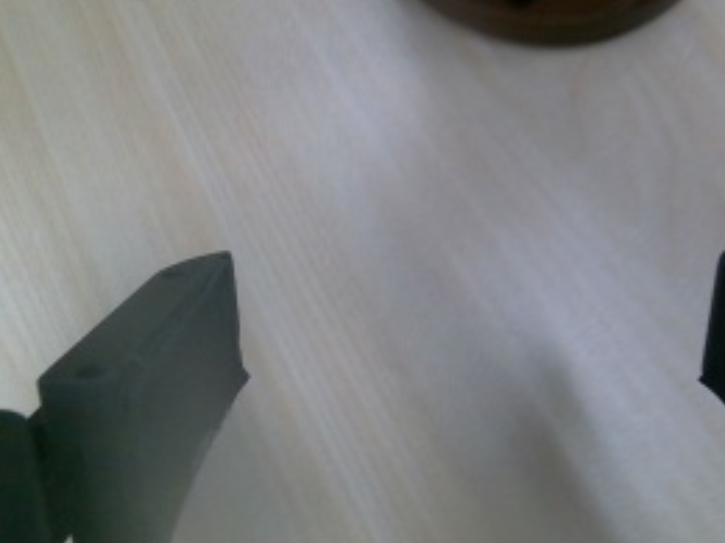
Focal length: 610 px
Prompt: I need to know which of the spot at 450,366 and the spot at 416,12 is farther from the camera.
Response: The spot at 416,12.

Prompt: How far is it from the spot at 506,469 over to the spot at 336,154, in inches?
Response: 3.6 inches.

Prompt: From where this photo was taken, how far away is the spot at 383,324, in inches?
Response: 6.0 inches.

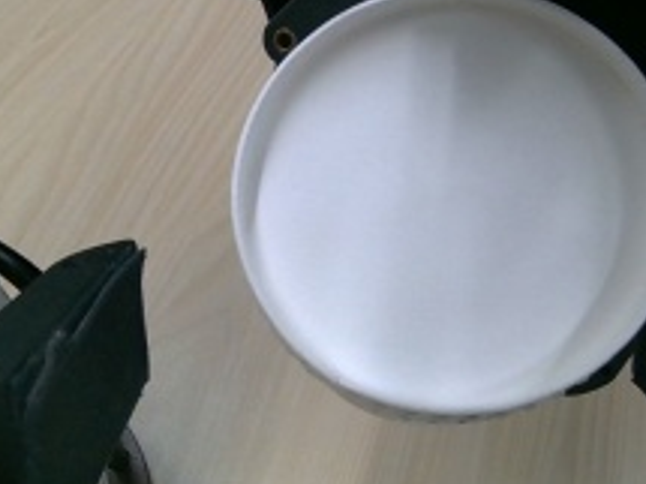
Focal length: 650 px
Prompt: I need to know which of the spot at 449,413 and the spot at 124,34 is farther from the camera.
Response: The spot at 124,34.

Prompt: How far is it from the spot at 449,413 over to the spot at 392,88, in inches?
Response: 1.8 inches.

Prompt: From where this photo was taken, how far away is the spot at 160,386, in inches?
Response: 11.0 inches.

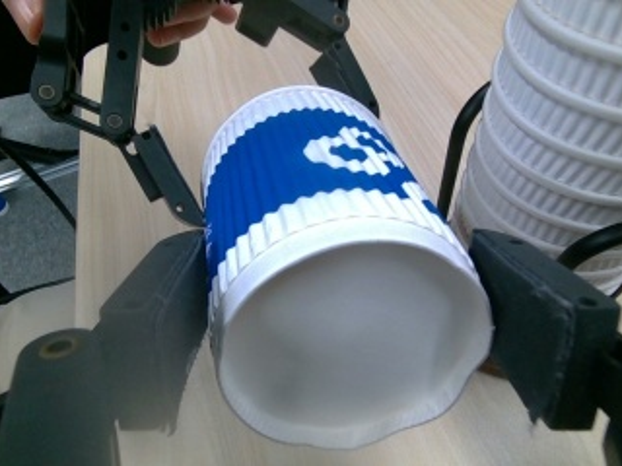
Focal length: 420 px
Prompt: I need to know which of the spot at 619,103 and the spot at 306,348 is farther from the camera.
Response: The spot at 619,103.

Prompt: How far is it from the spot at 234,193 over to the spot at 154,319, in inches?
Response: 1.3 inches.

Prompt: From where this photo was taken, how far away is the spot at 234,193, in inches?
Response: 3.5 inches.

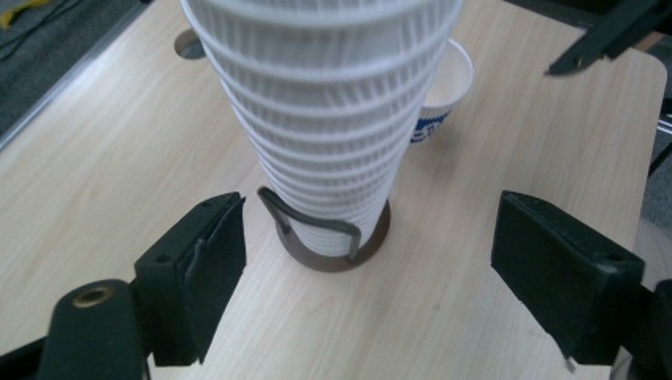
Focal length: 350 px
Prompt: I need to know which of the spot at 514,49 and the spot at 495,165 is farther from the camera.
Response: The spot at 514,49.

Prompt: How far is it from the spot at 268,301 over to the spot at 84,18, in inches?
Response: 58.2 inches.

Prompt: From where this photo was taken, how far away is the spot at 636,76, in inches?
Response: 16.0 inches.

